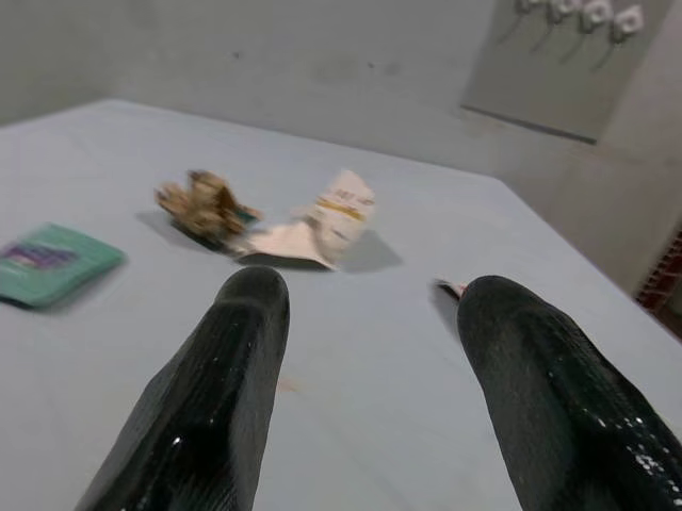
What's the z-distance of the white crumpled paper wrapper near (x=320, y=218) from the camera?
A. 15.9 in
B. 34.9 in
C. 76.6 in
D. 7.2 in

A.

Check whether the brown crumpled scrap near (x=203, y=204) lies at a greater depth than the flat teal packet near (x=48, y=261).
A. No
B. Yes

B.

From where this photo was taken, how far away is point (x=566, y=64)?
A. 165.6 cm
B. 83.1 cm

B.

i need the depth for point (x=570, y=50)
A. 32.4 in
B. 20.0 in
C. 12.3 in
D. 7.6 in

A.

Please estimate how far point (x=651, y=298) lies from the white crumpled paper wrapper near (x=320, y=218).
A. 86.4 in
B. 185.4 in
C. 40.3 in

C.

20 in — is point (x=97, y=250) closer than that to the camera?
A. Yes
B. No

A.

